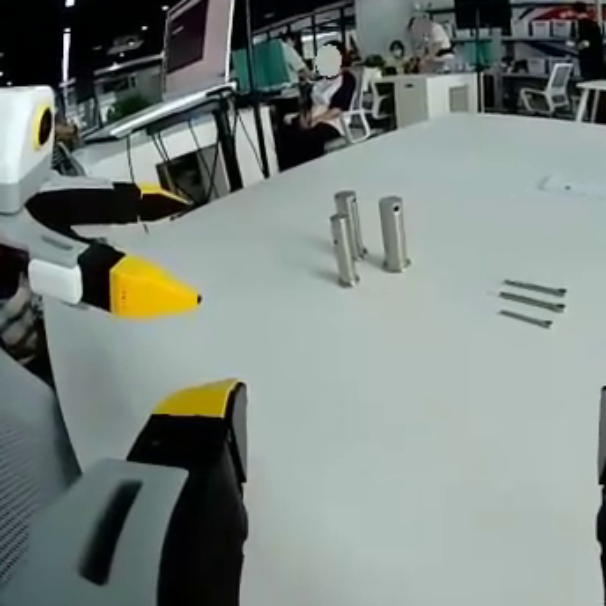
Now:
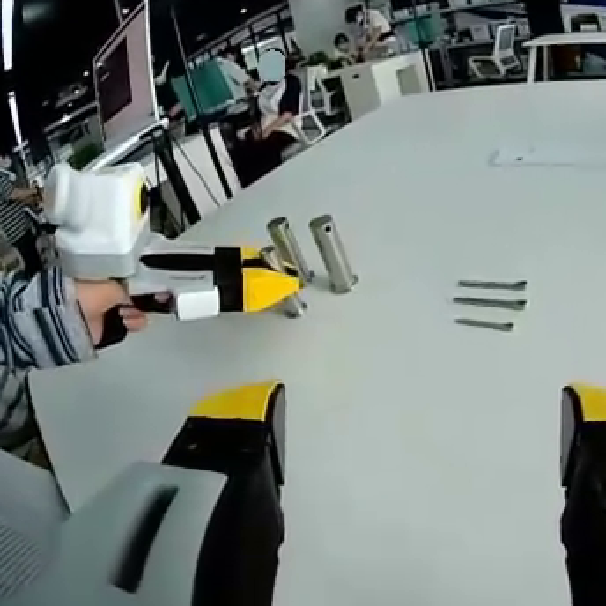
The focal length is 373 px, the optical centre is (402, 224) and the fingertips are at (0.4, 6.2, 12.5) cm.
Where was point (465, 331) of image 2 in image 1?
[507, 322]
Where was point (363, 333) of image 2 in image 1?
[413, 310]
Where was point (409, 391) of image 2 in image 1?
[453, 365]
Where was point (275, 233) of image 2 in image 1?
[342, 204]
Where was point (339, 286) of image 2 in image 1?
[391, 265]
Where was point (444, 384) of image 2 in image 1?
[486, 364]
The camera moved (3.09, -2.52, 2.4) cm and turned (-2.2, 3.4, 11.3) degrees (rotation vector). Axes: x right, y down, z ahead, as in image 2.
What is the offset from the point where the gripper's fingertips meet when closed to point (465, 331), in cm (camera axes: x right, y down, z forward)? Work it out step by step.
Match in image 1: (507, 322)
Lens distortion: small
Corrected for the turn = (507, 322) rotated by (2.2, -3.4, -11.3) degrees = (498, 286)
Parallax in y = 286 - 331 = -45 px
Pixels from centre = 286 - 224 = 62 px
Depth = (focal length * move down - pixels from centre * move ahead) / parallax = (373 * (-2.52) - 62 * 2.4) / (-45) = (-939.96 - 148.8) / (-45) = -1088.76 / (-45) = 24.2 cm
Right of the camera ≈ 4.2 cm
Down from the camera ≈ 7.2 cm
From the fingertips = (right, down, depth) - fingertips = (4.2, 7.2, 24.2) - (0.4, 6.2, 12.5) = (3.8, 1.0, 11.7) cm
Between the fingers? no
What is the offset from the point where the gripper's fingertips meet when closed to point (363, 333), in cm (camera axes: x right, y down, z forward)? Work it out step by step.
Match in image 1: (413, 310)
Lens distortion: small
Corrected for the turn = (413, 310) rotated by (2.2, -3.4, -11.3) degrees = (406, 293)
Parallax in x = 406 - 363 = 43 px
Pixels from centre = 406 - 402 = 4 px
Depth = (focal length * move right - pixels from centre * move ahead) / parallax = (373 * 3.09 - 4 * 2.4) / 43 = (1152.57 - 9.6) / 43 = 1142.97 / 43 = 26.6 cm
Right of the camera ≈ -2.9 cm
Down from the camera ≈ 8.1 cm
From the fingertips = (right, down, depth) - fingertips = (-2.9, 8.1, 26.6) - (0.4, 6.2, 12.5) = (-3.3, 1.9, 14.1) cm
Between the fingers? no
